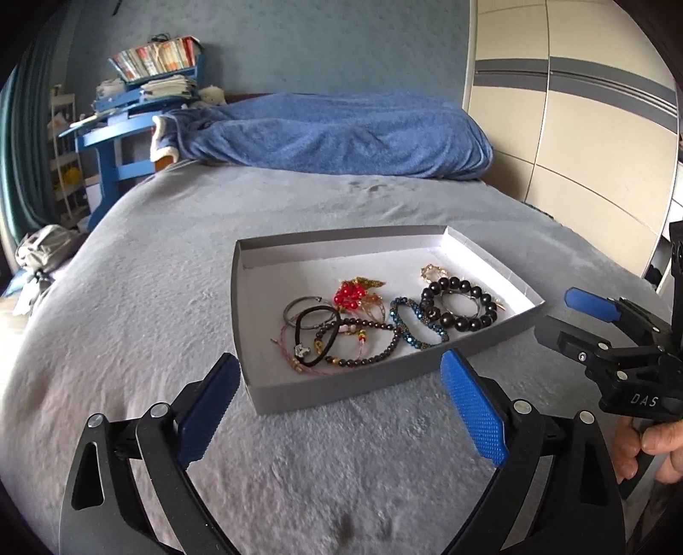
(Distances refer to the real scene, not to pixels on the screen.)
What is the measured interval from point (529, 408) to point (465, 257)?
0.989 ft

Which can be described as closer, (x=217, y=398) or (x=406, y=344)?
(x=217, y=398)

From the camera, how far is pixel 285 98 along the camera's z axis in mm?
960

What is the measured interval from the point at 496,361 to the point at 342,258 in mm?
208

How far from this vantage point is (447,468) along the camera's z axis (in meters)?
0.12

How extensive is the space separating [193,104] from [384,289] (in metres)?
1.59

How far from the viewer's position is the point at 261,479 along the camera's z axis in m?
0.11

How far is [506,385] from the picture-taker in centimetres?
17.4

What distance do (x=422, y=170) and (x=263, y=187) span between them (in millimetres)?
622

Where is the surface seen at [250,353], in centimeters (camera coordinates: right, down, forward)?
(-6.8, 5.3, 18.4)

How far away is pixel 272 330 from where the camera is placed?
0.690ft

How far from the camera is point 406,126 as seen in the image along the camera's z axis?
0.92m

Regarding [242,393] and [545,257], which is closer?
[242,393]

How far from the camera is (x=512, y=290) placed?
26.2 centimetres

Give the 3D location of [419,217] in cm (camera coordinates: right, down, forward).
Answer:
(15.7, -13.1, 50.3)

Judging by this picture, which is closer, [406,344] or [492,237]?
[406,344]

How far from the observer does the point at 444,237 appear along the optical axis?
36.3cm

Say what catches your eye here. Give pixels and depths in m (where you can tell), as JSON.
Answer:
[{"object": "bed", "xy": [128, 278], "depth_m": 0.240}, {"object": "shallow grey tray", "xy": [325, 391], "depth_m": 0.148}, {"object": "black hair tie", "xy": [316, 333]}, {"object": "blue beaded bracelet", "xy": [410, 320]}]
